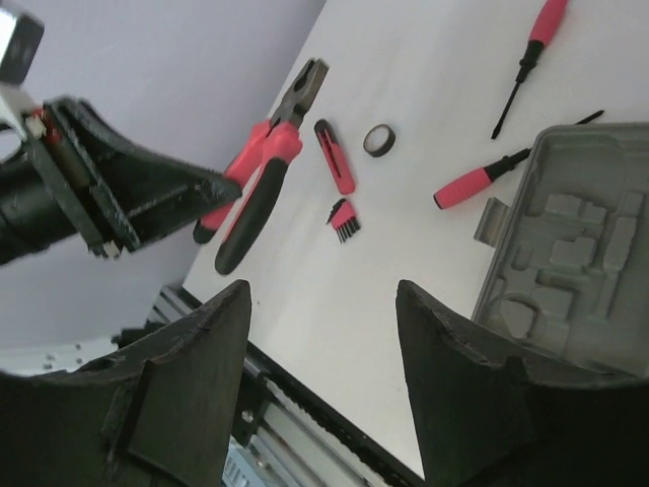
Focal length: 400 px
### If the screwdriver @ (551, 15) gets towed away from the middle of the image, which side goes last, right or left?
left

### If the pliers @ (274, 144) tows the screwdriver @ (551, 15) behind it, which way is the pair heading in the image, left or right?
left

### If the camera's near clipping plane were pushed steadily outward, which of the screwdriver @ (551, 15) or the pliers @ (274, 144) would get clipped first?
the pliers

